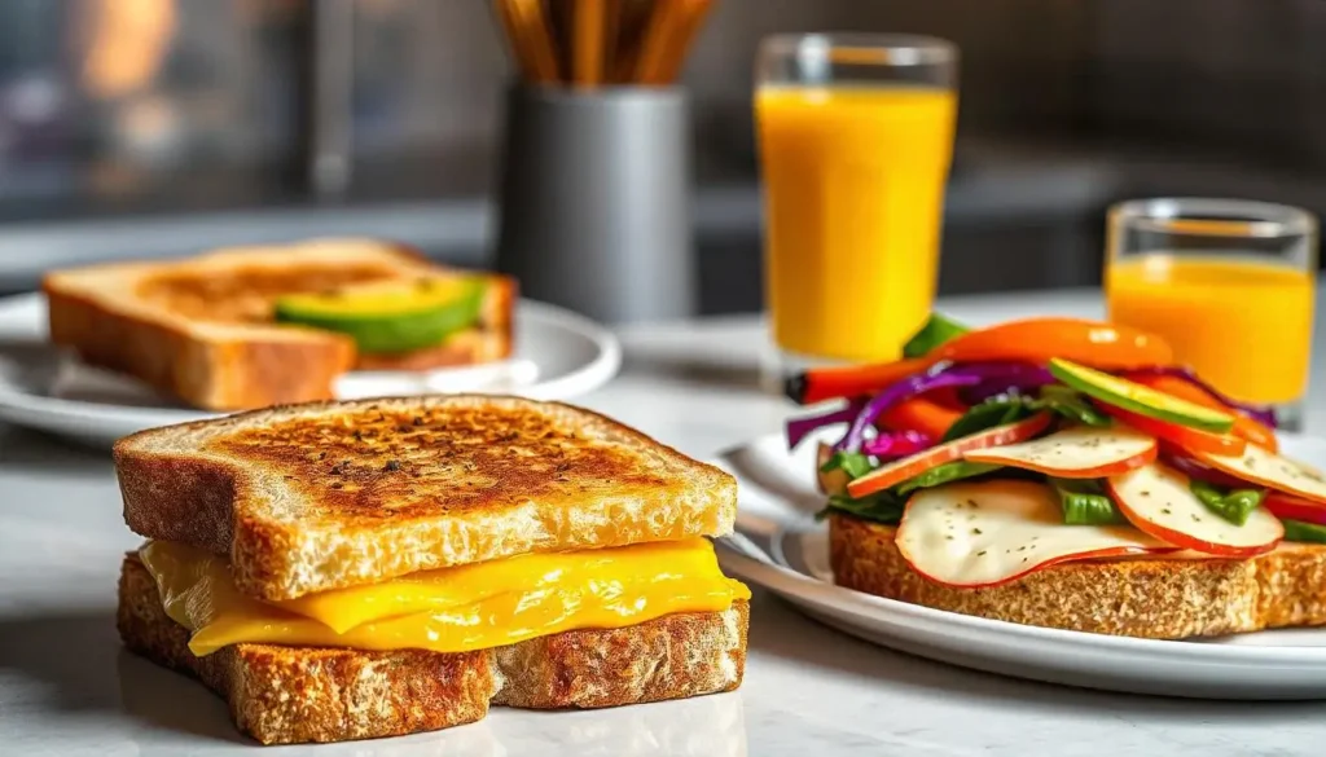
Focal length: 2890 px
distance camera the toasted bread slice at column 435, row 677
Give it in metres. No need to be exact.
Close to 0.61 m.
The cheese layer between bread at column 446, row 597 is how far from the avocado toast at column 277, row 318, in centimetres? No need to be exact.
35 cm or so.
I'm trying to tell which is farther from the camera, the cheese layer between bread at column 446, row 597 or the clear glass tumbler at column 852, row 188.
The clear glass tumbler is more distant.
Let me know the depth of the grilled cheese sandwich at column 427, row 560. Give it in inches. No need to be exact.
The grilled cheese sandwich at column 427, row 560 sits about 24 in away.
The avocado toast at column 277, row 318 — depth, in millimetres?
I'd estimate 947 mm.
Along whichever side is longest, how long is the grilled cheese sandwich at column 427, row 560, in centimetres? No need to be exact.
13 cm or so.
